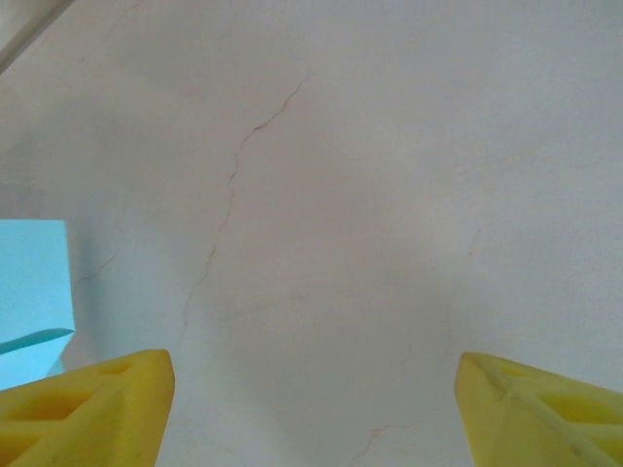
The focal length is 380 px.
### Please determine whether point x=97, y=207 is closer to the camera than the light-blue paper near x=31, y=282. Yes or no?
No.

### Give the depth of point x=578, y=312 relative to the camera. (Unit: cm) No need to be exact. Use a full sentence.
The distance between the lens and point x=578, y=312 is 18 centimetres.

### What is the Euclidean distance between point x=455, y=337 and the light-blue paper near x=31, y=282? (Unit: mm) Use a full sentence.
Taking depth into account, point x=455, y=337 and the light-blue paper near x=31, y=282 are 311 millimetres apart.

